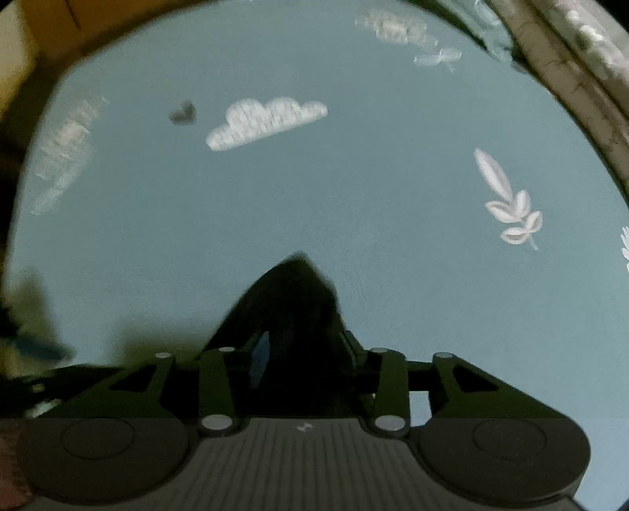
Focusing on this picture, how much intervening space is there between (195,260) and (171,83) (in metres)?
0.292

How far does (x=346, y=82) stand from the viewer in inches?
12.25

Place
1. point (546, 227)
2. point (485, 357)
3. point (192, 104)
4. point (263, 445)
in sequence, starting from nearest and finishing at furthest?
point (263, 445) → point (485, 357) → point (546, 227) → point (192, 104)

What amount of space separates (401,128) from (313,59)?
0.176m

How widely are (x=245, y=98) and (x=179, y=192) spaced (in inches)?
5.76

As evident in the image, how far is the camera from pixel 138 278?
22.7 cm

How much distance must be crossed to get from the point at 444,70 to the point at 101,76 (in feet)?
2.000

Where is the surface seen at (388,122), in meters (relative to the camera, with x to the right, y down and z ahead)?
(0.086, -0.167, 0.287)

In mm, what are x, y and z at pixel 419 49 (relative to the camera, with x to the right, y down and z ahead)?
(180, -372, 357)

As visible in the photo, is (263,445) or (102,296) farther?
(102,296)

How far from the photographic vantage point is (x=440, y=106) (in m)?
0.303

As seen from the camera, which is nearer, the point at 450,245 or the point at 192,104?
the point at 450,245

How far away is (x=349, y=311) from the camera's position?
0.219m

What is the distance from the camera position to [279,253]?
23.4 centimetres

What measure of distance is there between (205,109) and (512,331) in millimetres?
402

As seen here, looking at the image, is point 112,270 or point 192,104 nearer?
point 112,270

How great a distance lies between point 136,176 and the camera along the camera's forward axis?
0.263 metres

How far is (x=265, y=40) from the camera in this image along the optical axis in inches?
13.93

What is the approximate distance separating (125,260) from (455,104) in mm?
426

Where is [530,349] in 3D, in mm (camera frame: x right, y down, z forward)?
(200, 70, 205)

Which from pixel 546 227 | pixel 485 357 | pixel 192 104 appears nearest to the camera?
pixel 485 357

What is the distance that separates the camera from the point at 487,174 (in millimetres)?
267

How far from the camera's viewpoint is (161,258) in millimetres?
233
